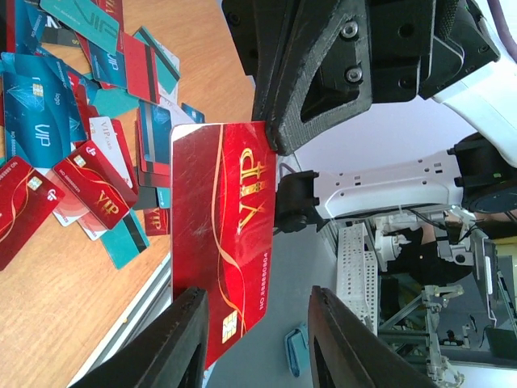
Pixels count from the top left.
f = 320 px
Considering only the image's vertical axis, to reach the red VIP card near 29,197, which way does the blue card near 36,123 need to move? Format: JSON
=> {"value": "down"}
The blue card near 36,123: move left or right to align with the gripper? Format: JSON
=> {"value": "right"}
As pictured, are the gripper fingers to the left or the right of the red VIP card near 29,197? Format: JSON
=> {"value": "right"}
